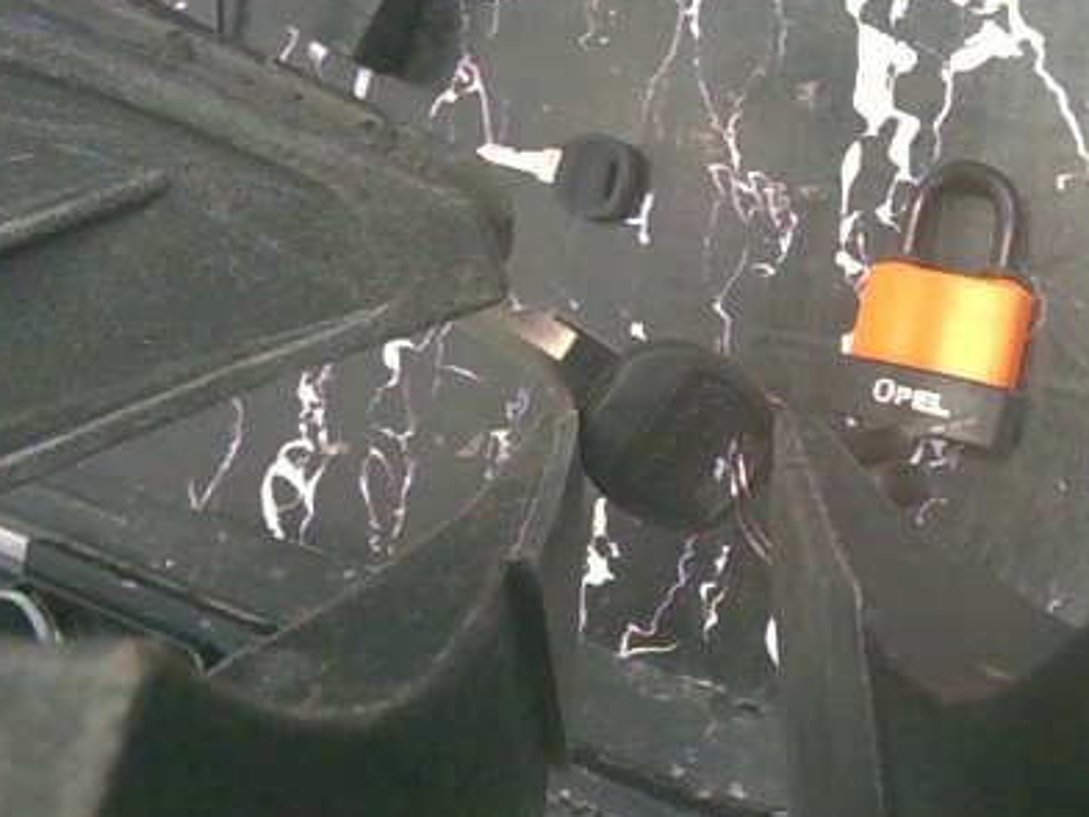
Would taping a card over the right half of the image leave the padlock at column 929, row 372 mostly uncovered?
No.
Suppose a cable pulls the padlock and the key at column 669, row 402 toward the lens at the same speed. Does the padlock arrive first?
No.
If a cloth were dragged sideways across the view toward the left, which would be the final one it met, the padlock or the key at column 669, row 402?
The key.
Suppose a depth-based mist overlay is applied to the picture. Which of the key at column 669, row 402 or the padlock would be hidden more by the mist?
The padlock.
